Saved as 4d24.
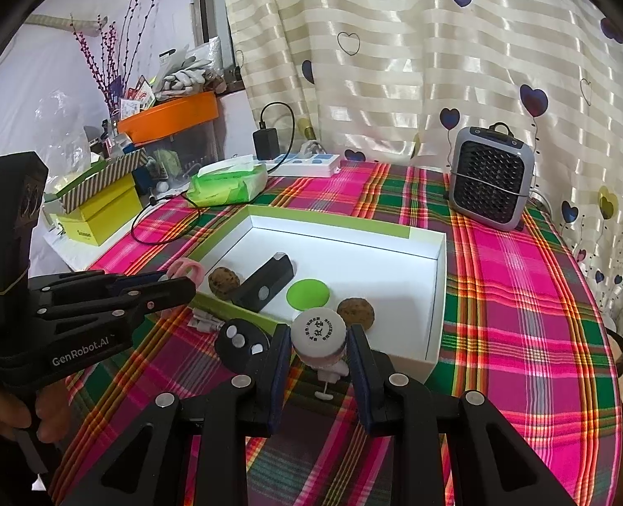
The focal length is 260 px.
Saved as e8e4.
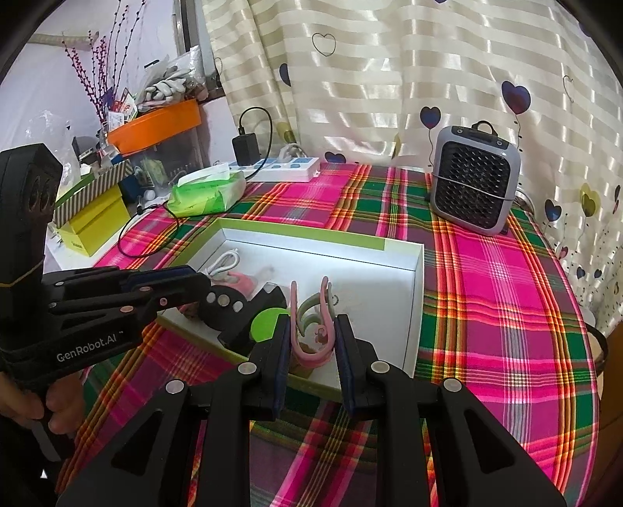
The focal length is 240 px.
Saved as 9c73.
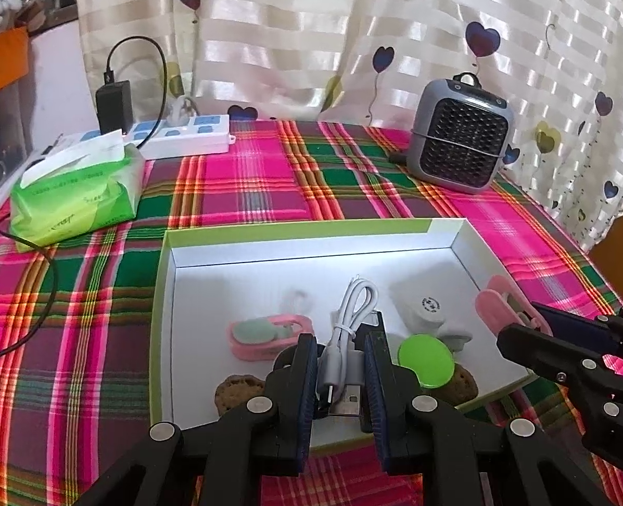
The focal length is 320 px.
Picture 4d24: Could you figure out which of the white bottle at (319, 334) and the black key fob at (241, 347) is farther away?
The black key fob

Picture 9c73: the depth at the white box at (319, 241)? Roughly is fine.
24 cm

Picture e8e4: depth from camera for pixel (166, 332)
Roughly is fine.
20 cm

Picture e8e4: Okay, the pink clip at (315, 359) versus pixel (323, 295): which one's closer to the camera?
The pink clip at (315, 359)

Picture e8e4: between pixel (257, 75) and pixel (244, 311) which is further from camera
Pixel (257, 75)

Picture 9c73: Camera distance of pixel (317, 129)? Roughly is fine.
46 cm

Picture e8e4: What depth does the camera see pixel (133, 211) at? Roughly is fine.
46 cm

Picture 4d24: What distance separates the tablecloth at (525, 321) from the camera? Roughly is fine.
17 cm

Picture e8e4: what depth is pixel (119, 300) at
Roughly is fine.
9 cm

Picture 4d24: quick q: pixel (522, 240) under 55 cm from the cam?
Yes

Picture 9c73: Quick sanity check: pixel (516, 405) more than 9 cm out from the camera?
Yes

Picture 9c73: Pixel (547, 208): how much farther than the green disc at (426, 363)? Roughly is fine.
50 cm

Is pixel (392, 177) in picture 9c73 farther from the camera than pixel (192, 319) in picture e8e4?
Yes

